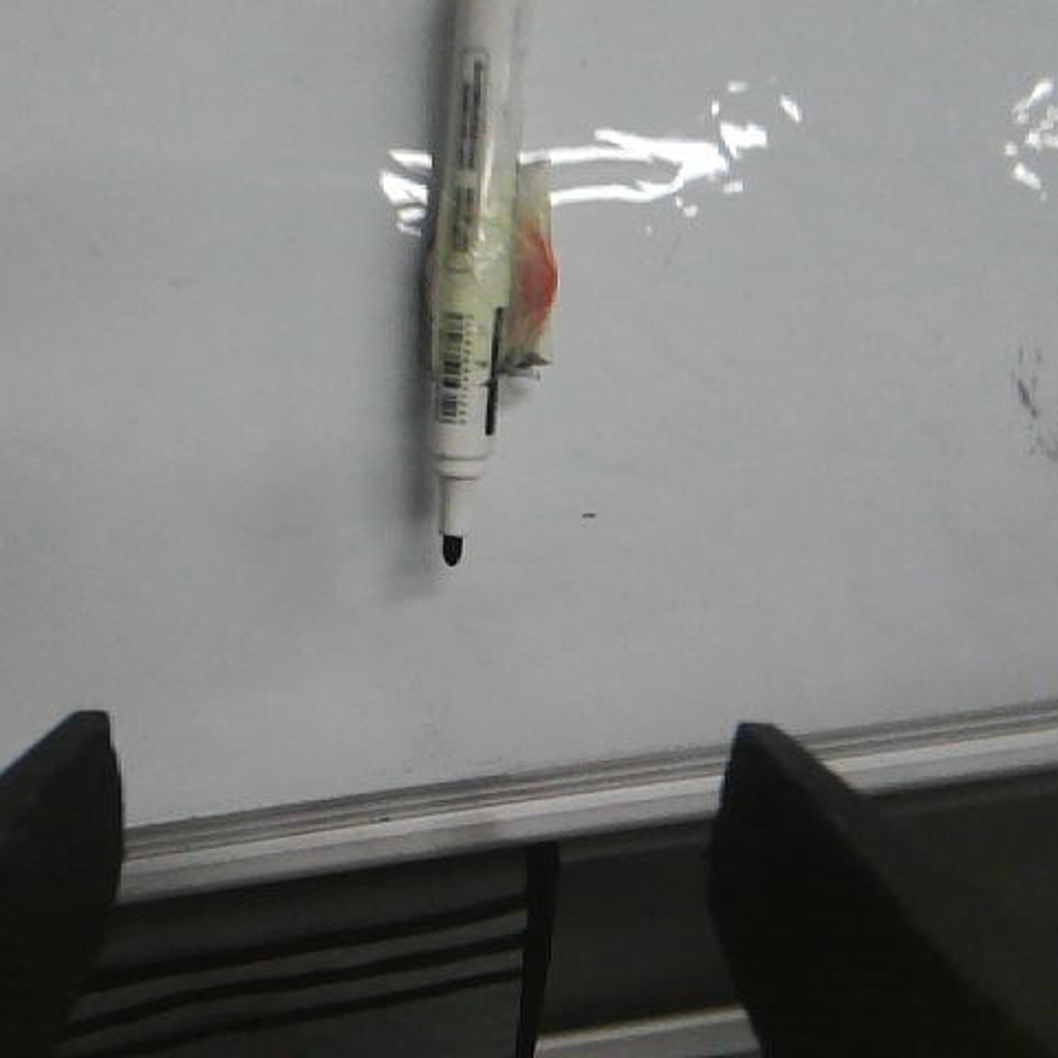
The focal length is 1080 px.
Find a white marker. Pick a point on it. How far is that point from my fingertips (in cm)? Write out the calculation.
Where the fingertips would meet: pixel (418, 793), depth ≈ 11.6 cm
White marker: pixel (477, 175), depth ≈ 22.3 cm
Ahead = object depth − fingertip depth = 22.3 − 11.6 = 10.7 cm
Right of the fingertips ≈ 1.2 cm
Down from the fingertips ≈ -9.6 cm
Straight-line distance = √(ahead² + right² + down²) = √(10.7² + 1.2² + (-9.6)²) = 14.4 cm
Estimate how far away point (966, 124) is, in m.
0.250
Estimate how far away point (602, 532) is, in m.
0.268
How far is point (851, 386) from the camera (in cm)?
26.4
